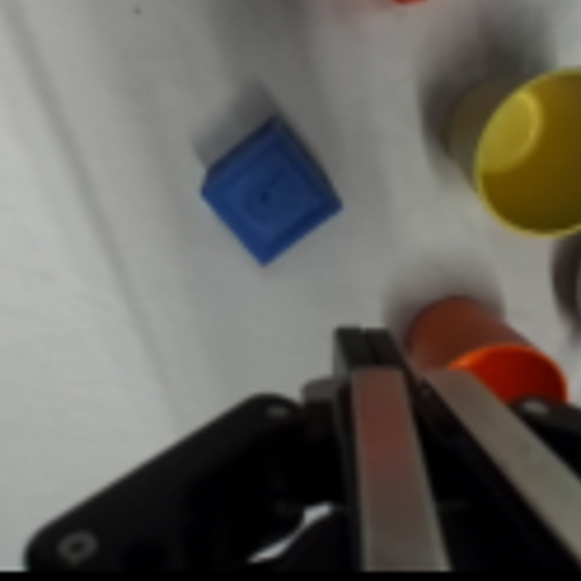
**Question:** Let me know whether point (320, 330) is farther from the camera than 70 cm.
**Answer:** nope

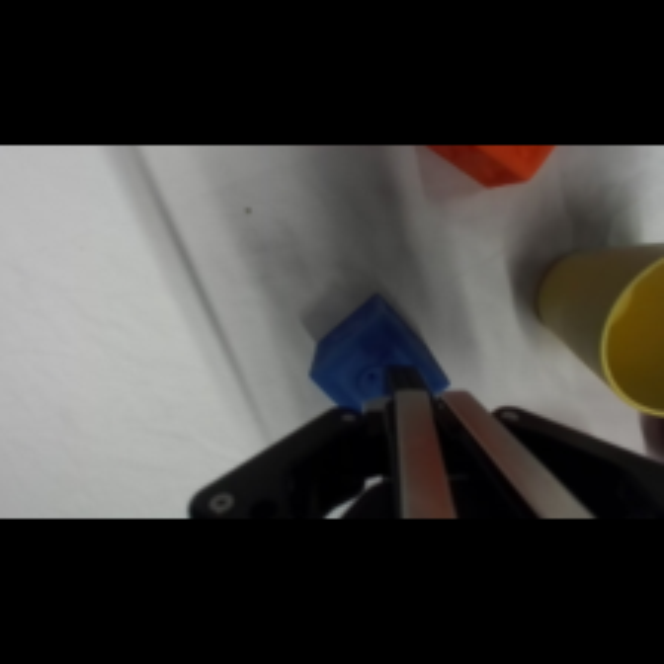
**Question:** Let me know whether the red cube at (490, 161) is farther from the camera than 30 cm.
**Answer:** nope

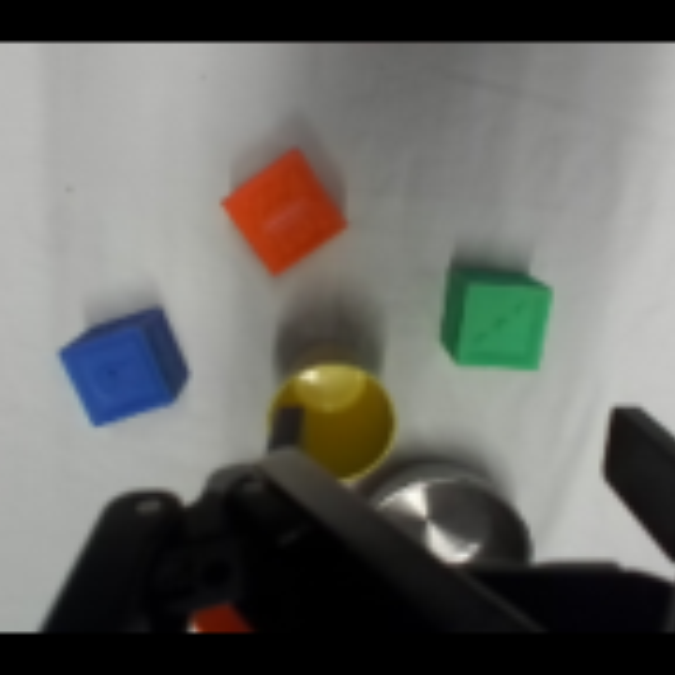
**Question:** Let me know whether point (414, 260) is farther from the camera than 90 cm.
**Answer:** nope

